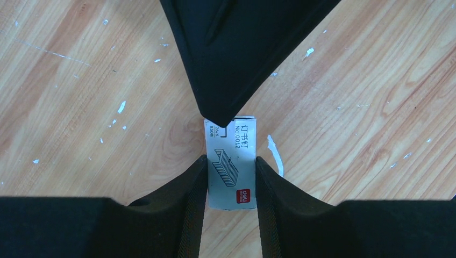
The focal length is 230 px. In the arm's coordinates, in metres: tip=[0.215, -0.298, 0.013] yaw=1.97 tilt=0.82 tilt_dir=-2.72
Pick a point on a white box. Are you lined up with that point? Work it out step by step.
White box: at (230, 141)
Spot straight below the gripper: (231, 160)
Error right in the picture ≈ 0.000 m
Error up in the picture ≈ 0.014 m
Picture right, in the arm's axes = (cos(yaw), sin(yaw)) = (cos(1.97), sin(1.97)) = (-0.389, 0.921)
Picture up, in the arm's axes = (-sin(yaw), cos(yaw)) = (-0.921, -0.389)
Move = error right · picture right + error up · picture up = 0.000 · (-0.389, 0.921) + 0.014 · (-0.921, -0.389) = (-0.013, -0.005) m
Goal = tip + move = (0.215, -0.298) + (-0.013, -0.005) = (0.202, -0.303) m
Length of the move = √((-0.013)² + (-0.005)²) = 0.014 m
Lined up (within 0.02 m)? 0.014 < 0.02, so yes
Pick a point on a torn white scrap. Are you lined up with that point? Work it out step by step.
Torn white scrap: at (271, 145)
Spot straight below the gripper: (231, 160)
Error right in the picture ≈ 0.026 m
Error up in the picture ≈ 0.010 m
Picture right, in the arm's axes = (cos(yaw), sin(yaw)) = (cos(1.97), sin(1.97)) = (-0.389, 0.921)
Picture up, in the arm's axes = (-sin(yaw), cos(yaw)) = (-0.921, -0.389)
Move = error right · picture right + error up · picture up = 0.026 · (-0.389, 0.921) + 0.010 · (-0.921, -0.389) = (-0.019, 0.020) m
Goal = tip + move = (0.215, -0.298) + (-0.019, 0.020) = (0.196, -0.278) m
Length of the move = √((-0.019)² + 0.020²) = 0.028 m
Lined up (within 0.02 m)? 0.028 ≥ 0.02, so no
